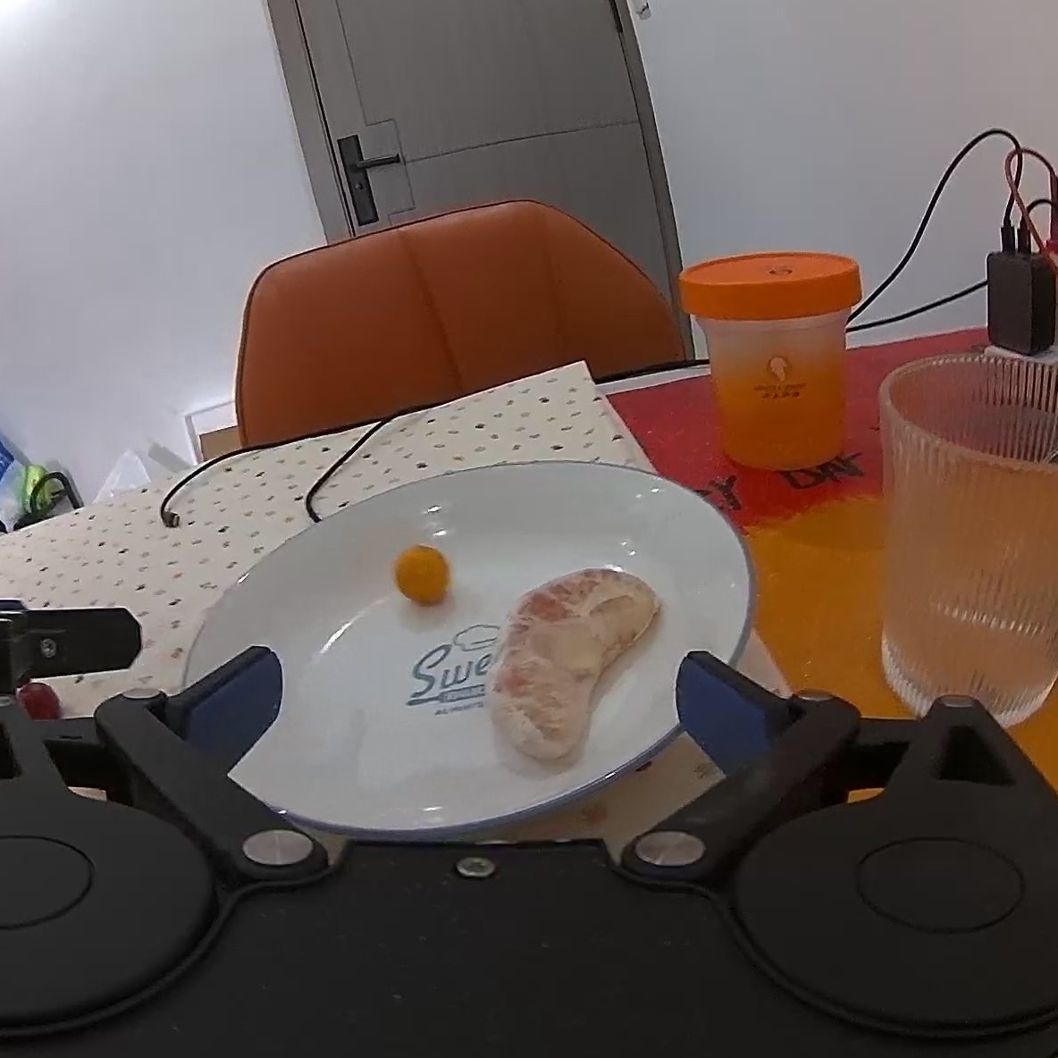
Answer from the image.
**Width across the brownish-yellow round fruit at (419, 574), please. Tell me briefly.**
Approximately 24 mm.

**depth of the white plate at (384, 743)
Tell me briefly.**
Roughly 221 mm.

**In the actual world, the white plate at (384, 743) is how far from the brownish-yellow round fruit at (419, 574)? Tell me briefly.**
Straight line: 81 mm.

